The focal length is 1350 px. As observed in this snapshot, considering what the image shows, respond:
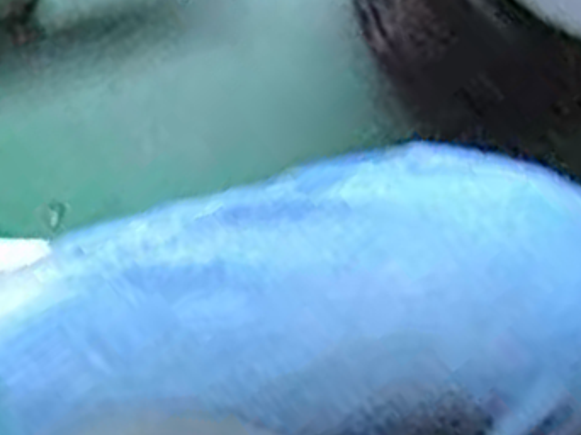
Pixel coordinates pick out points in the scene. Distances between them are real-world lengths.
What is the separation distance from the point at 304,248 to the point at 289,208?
20 millimetres

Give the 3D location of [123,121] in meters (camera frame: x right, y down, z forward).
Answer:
(-0.067, -0.038, 0.534)

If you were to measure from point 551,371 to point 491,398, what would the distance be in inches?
0.88

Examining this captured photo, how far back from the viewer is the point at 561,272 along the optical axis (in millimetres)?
418

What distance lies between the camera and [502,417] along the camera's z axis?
0.41 metres

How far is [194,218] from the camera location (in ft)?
1.47

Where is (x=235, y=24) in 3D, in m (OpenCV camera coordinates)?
(-0.022, -0.078, 0.545)

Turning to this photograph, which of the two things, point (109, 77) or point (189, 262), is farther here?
point (109, 77)

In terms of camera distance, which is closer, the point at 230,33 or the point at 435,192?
the point at 435,192

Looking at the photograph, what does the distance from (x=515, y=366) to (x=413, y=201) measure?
0.192ft

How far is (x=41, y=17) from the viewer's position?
542mm

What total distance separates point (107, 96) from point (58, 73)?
0.02m

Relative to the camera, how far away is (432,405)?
40.3 centimetres

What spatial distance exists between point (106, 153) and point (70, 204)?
0.03 meters

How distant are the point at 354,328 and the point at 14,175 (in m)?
0.19

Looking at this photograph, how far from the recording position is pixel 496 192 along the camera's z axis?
1.404 feet

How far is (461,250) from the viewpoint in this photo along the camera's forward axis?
0.41 meters

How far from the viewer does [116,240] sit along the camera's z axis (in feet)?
1.48

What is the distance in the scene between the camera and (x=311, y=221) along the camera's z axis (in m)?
0.42

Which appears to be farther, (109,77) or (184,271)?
(109,77)

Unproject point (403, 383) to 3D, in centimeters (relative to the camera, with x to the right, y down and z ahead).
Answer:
(3.3, 4.8, 40.1)
